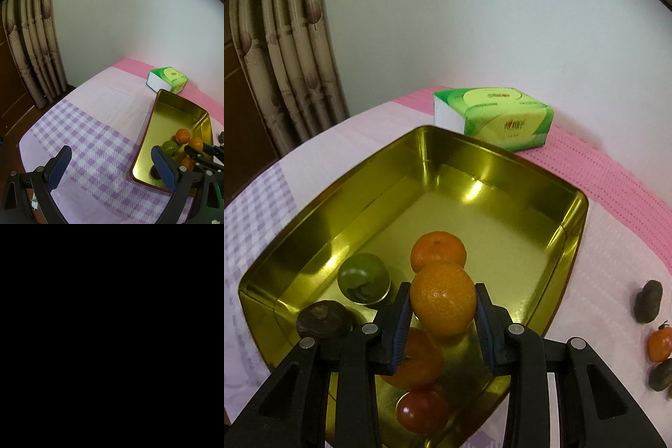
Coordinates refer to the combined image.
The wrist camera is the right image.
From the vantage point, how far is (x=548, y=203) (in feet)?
0.59

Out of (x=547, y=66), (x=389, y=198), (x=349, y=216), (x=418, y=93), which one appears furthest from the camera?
(x=418, y=93)

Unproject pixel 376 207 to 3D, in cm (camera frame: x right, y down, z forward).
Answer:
(-6.9, -1.7, 19.9)

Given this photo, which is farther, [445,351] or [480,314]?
[445,351]

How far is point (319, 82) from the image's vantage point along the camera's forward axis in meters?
0.69

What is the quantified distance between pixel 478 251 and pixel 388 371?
0.12 meters

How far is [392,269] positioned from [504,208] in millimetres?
115

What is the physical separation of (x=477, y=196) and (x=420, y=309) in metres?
0.14

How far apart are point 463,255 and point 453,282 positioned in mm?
42

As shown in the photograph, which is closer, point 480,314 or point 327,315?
point 480,314

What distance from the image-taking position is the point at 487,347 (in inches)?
2.92

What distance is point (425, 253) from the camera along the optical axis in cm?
13.8

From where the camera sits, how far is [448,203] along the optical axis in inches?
7.96

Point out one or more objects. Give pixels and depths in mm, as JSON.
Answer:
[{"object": "gold tin", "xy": [509, 165], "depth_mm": 180}]

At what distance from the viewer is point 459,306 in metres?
0.10

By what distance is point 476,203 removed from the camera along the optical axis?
0.661 feet

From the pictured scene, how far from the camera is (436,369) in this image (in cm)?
9.8

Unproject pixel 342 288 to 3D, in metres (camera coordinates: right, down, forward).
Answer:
(-0.071, 0.043, 0.126)
